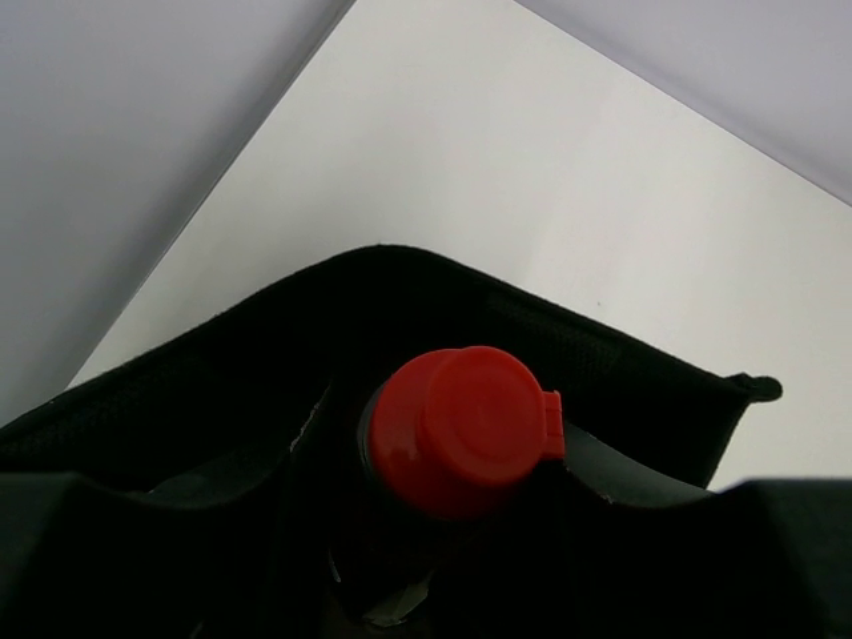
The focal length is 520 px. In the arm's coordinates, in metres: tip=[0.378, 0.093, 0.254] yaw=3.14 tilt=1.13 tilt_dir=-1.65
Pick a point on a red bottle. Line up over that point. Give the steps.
Red bottle: pixel (462, 422)
Going straight down, the gripper lands at: (424, 385)
Offset right in the image ≈ -0.005 m, ignoring height (the point only appears right of the landing spot because of the viewpoint)
Offset up in the image ≈ -0.014 m
Image right, in the arm's axes = (cos(yaw), sin(yaw)) = (cos(3.14), sin(3.14)) = (-1.000, 0.002)
Image up, in the arm's axes = (-sin(yaw), cos(yaw)) = (-0.002, -1.000)
Move = offset right × image right + offset up × image up = -0.005 × (-1.000, 0.002) + (-0.014) × (-0.002, -1.000) = (0.005, 0.014) m
Target = tip + move = (0.378, 0.093) + (0.005, 0.014) = (0.383, 0.107) m
Distance to move = √(0.005² + 0.014²) = 0.015 m
Lined up already (within 0.02 m)? 0.015 < 0.02, so yes
